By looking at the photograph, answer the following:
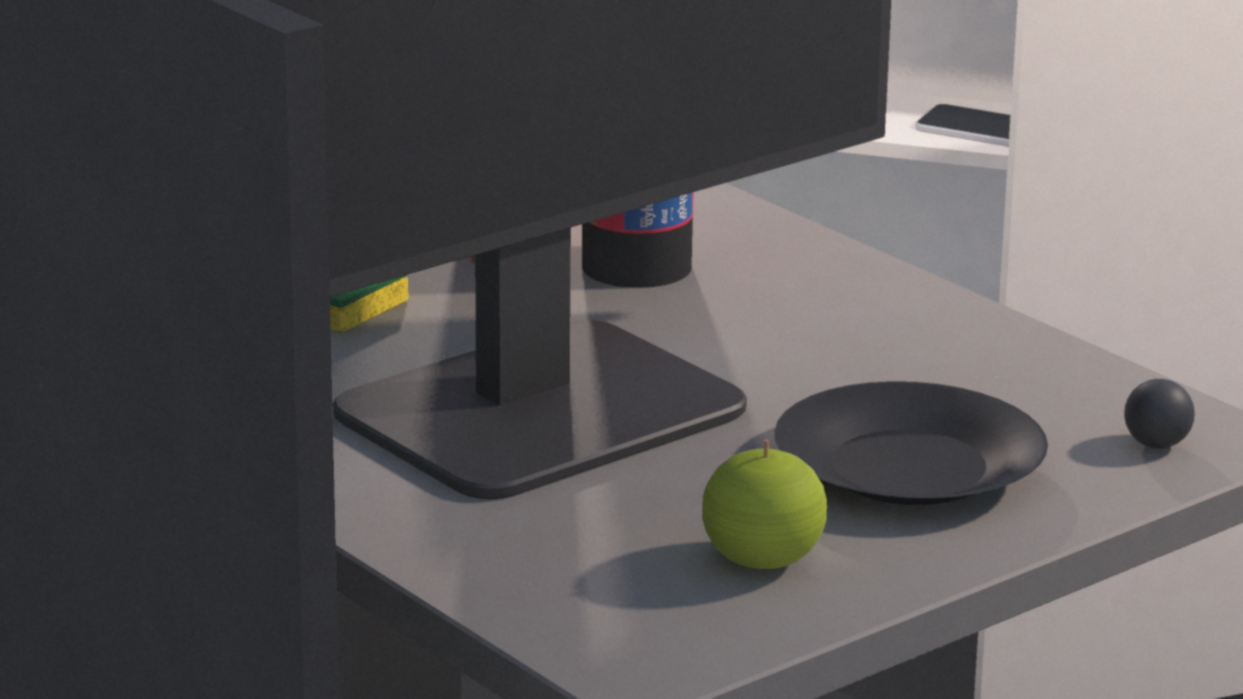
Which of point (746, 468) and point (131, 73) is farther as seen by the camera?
point (746, 468)

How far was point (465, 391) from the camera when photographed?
2113 millimetres

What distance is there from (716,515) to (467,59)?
309mm

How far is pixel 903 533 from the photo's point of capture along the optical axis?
1964 mm

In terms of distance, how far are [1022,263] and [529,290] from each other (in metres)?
1.322

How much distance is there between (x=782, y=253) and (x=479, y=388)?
1.083ft

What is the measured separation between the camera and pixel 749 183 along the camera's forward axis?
12.576ft

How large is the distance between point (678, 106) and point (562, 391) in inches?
7.55

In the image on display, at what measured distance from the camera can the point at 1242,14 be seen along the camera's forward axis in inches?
129.95

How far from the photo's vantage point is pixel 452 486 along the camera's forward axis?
6.581 ft

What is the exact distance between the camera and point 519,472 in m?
2.009

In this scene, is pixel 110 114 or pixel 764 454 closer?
pixel 110 114

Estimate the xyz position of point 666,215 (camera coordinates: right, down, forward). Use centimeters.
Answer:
(3.0, -9.0, 227.9)

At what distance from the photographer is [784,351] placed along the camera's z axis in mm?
2200

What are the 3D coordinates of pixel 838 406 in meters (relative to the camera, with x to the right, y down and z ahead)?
(0.134, 0.035, 2.087)

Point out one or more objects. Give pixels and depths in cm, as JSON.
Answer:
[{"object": "ball", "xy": [1159, 413], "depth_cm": 204.8}]

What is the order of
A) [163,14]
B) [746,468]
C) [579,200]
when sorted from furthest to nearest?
[579,200] > [746,468] > [163,14]

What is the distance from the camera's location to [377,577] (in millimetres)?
1911
